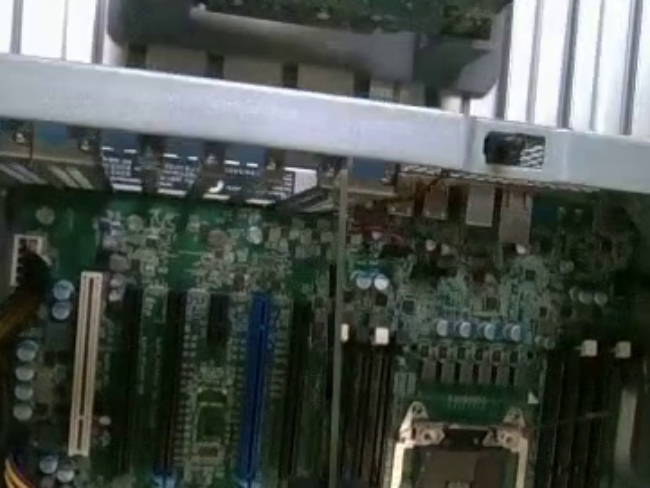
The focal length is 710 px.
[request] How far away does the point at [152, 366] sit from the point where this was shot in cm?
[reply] Maybe 33.7 centimetres.
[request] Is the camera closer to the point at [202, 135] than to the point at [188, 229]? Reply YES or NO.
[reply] YES
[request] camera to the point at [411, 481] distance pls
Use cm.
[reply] Roughly 37.0 centimetres from the viewpoint.
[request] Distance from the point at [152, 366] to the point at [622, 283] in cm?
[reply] About 25.8 centimetres.
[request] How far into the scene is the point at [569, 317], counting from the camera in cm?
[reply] About 39.2 centimetres from the camera.
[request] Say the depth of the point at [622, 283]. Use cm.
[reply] 40.1 centimetres.
